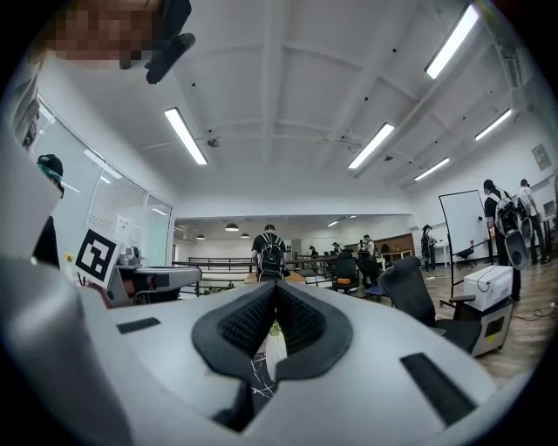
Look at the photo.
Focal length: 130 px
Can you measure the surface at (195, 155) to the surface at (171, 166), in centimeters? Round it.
Around 165 centimeters.
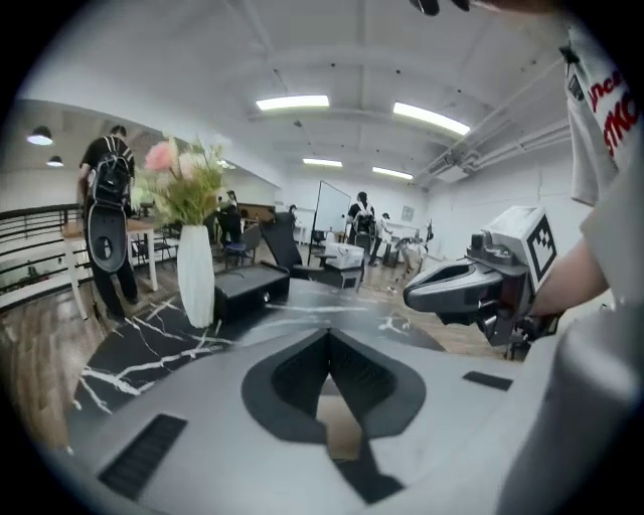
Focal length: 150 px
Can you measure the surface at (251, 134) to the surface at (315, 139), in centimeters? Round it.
Around 178 centimeters.
